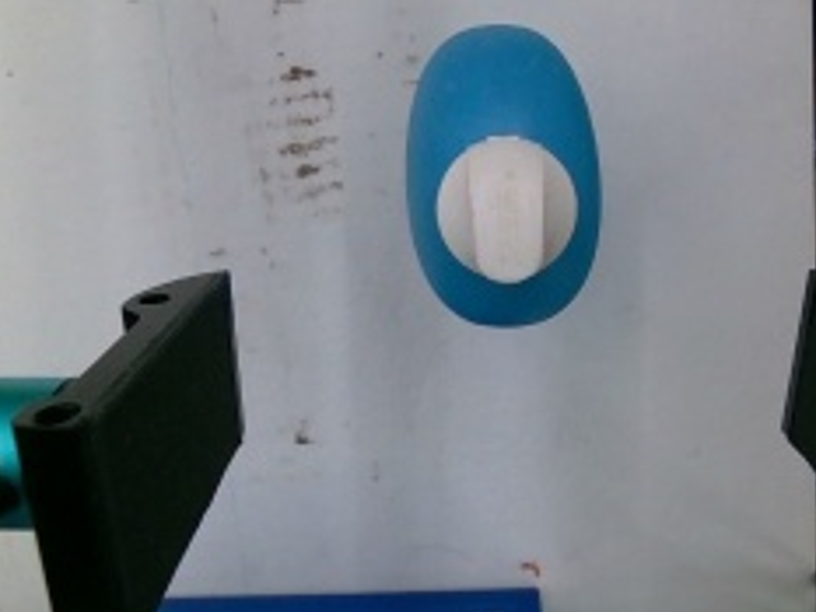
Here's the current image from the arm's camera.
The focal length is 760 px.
- width across the white cap at (506,197): 0.033m.
